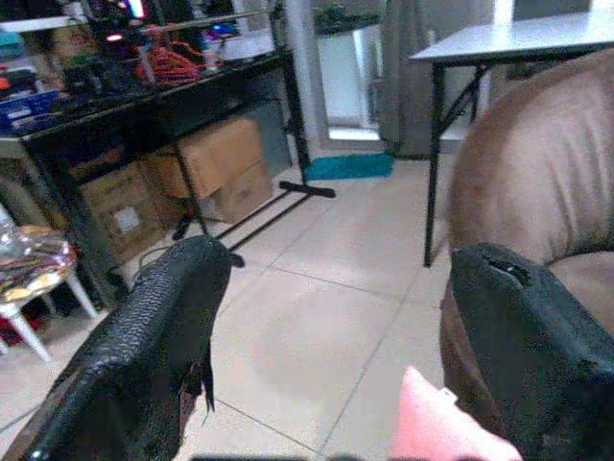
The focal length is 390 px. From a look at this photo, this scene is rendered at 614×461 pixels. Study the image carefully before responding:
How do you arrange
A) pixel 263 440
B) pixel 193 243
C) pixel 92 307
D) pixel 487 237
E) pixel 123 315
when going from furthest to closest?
1. pixel 92 307
2. pixel 263 440
3. pixel 487 237
4. pixel 193 243
5. pixel 123 315

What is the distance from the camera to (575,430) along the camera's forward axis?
61mm

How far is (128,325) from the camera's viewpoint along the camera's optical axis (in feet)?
0.205

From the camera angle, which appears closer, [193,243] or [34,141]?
[193,243]

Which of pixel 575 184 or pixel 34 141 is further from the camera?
pixel 34 141

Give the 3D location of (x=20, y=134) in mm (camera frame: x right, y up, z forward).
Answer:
(-821, 263, 1101)

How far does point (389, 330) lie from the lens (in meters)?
1.159

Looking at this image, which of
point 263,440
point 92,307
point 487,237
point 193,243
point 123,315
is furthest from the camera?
point 92,307

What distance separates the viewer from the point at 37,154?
1.126m

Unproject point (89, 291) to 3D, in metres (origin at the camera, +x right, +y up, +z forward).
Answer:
(-0.802, -0.227, 1.410)

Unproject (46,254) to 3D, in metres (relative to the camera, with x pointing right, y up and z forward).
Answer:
(-0.818, -0.079, 1.204)

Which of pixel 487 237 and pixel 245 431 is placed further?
pixel 245 431

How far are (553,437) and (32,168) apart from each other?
4.545 feet

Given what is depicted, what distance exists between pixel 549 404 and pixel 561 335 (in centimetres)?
1.1

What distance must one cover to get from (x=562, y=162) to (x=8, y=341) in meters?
1.684

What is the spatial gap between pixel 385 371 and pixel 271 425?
1.065 feet

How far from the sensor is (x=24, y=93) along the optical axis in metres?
1.413

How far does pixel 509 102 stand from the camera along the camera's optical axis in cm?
74.1

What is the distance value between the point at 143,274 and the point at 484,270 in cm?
7.1

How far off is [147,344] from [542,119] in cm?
81.2

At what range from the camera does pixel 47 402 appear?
6.0cm

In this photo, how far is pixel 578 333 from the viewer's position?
2.49 inches

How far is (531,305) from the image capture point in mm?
70
